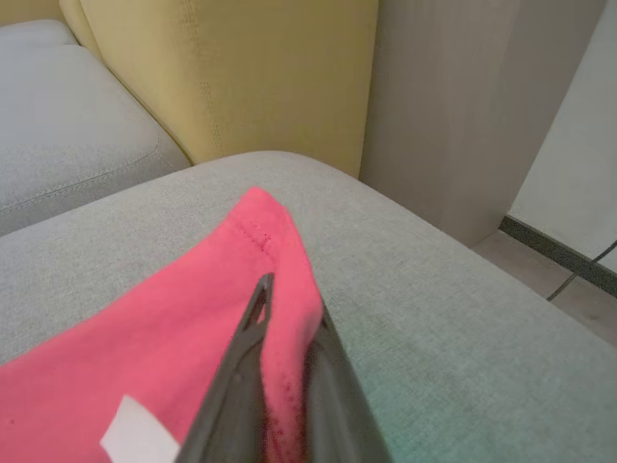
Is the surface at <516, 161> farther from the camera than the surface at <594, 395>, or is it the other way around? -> The surface at <516, 161>.
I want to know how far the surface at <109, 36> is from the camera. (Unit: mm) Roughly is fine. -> 746 millimeters.
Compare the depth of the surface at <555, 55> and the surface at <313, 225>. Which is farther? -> The surface at <555, 55>.
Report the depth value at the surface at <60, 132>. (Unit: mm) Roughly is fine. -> 448 millimeters.
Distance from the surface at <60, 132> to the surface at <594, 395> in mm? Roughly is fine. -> 630 millimeters.
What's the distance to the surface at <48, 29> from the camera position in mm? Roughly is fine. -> 1440 millimeters.
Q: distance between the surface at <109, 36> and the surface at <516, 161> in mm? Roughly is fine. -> 926 millimeters.
